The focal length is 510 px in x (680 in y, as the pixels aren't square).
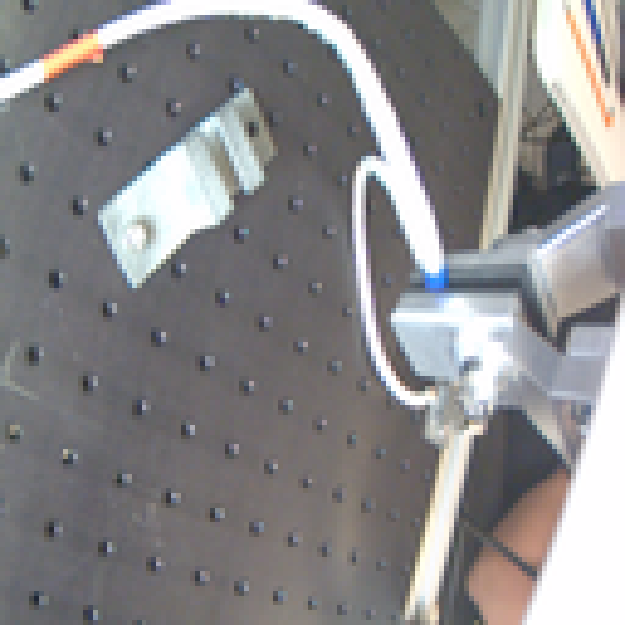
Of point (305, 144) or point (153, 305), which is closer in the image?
point (153, 305)

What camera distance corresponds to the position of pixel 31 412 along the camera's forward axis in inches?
7.38

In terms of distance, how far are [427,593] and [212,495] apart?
7.43 inches

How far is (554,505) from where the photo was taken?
676mm

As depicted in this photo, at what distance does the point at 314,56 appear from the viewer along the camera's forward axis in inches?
10.76

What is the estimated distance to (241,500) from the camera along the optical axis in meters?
0.249

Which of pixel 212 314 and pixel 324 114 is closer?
pixel 212 314

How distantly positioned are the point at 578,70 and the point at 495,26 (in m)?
0.109

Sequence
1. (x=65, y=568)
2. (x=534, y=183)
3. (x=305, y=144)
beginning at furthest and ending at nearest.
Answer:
(x=534, y=183) > (x=305, y=144) > (x=65, y=568)

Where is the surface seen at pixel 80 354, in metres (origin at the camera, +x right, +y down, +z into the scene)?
(-0.095, 0.013, 0.200)

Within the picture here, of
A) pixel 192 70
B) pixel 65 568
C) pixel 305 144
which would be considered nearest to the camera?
pixel 65 568

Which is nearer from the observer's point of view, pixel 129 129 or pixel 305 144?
pixel 129 129

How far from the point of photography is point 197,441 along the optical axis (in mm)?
234

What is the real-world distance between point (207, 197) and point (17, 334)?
0.089 m

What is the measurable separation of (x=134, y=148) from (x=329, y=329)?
128mm

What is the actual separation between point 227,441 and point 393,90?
0.192 m

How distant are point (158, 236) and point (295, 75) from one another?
0.339 ft

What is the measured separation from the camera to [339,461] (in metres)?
0.288

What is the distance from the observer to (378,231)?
30.5 cm

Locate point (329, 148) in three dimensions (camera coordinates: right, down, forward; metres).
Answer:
(0.012, -0.068, 0.281)

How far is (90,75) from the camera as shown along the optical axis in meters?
0.199

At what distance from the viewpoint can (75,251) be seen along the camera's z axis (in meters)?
0.198

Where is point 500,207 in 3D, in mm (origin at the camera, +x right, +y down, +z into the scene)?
(162, -66, 408)
